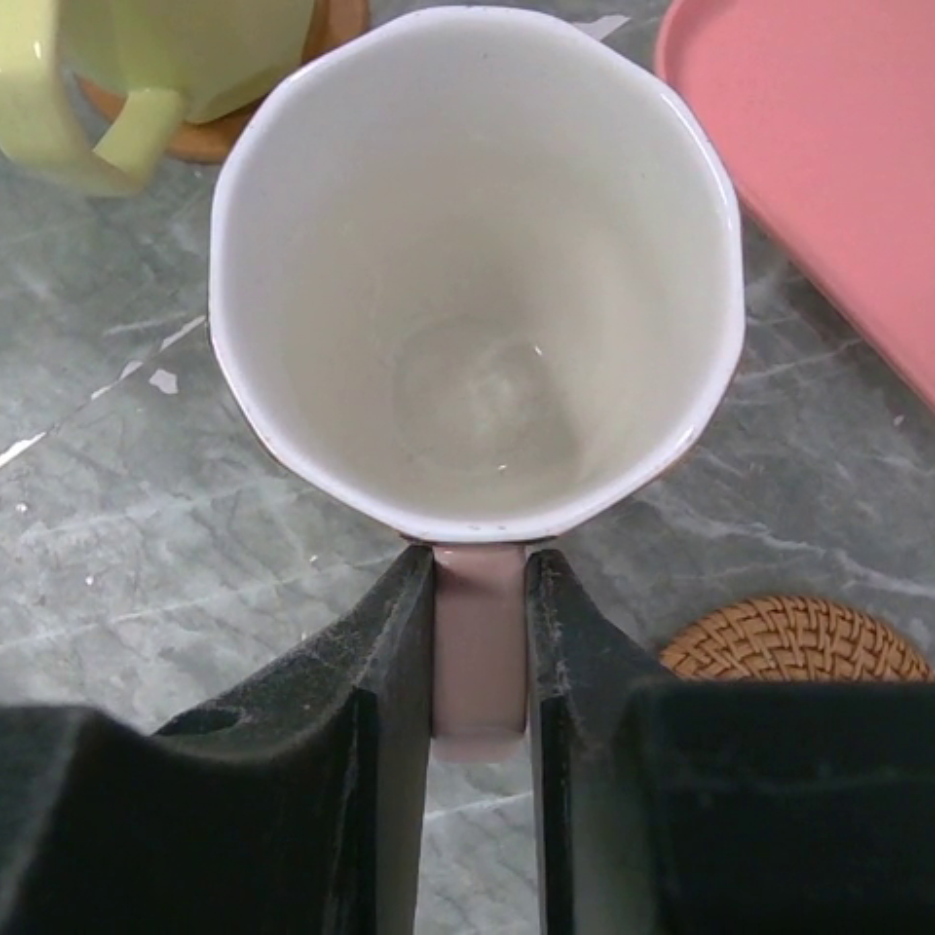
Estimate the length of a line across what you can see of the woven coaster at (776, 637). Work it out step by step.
Physical size ~ 6.6 cm
Opposite edges: (673, 638), (904, 638)
Size in the image = 904 - 673 = 231 px
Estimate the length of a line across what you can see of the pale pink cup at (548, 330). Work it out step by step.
Physical size ~ 7.3 cm
Opposite edges: (296, 473), (738, 223)
Size in the image = sqrt((738 - 296)**2 + (473 - 223)**2) = 508 px
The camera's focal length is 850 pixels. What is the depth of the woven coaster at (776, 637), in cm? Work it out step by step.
Depth = focal length * physical size / size in the image = 850 * 6.6 / 231 = 24.3 cm
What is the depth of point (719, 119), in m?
0.252
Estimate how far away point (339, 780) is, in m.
0.068
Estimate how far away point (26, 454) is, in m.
0.242
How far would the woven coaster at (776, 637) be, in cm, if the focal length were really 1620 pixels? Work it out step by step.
Depth = focal length * physical size / size in the image = 1620 * 6.6 / 231 = 46.3 cm
